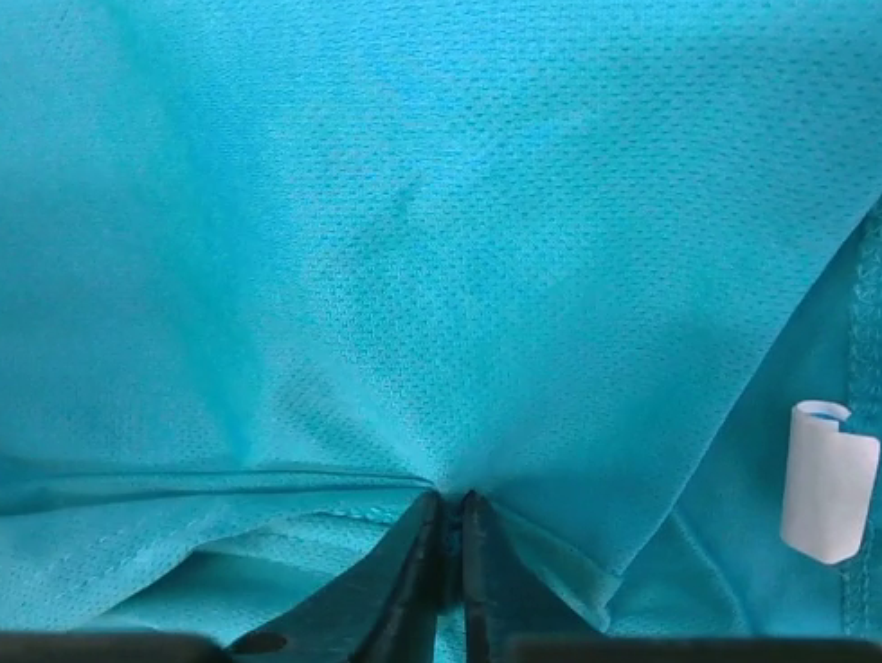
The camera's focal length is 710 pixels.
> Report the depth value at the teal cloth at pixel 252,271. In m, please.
0.134 m
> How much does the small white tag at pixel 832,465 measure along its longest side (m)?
0.028 m
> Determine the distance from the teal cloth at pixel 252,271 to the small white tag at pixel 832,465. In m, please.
0.109 m
